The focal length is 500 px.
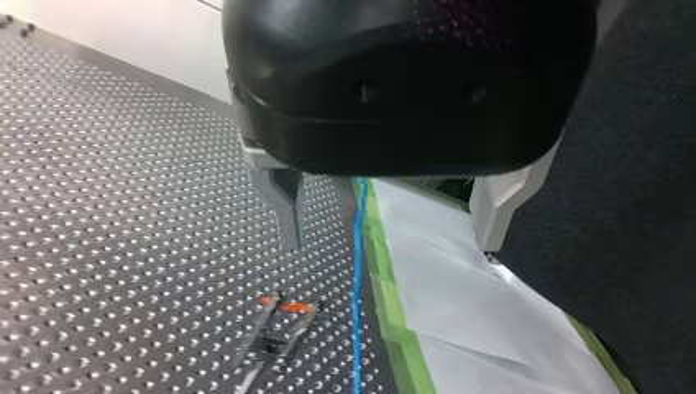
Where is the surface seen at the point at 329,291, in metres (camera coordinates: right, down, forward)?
(-0.029, 0.093, 0.589)

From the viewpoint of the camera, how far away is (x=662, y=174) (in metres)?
0.777

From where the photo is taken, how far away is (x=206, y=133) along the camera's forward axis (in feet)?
2.450

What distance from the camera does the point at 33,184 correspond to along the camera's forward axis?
19.57 inches

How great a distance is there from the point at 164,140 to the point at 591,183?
0.678 m

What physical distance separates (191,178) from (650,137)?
0.693 meters

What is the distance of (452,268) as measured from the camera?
816 millimetres

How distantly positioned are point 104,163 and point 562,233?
72.4 cm

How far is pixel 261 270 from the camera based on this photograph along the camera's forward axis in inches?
22.05

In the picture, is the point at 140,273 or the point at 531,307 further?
the point at 531,307

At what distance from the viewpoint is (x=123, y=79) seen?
760 millimetres

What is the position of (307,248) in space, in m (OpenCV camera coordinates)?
(-0.059, 0.046, 0.637)

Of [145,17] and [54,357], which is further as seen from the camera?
[145,17]

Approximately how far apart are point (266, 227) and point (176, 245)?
13.1 centimetres

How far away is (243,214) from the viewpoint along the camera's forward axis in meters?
0.629

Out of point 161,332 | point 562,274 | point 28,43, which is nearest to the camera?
point 161,332

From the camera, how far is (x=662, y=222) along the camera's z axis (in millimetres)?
783
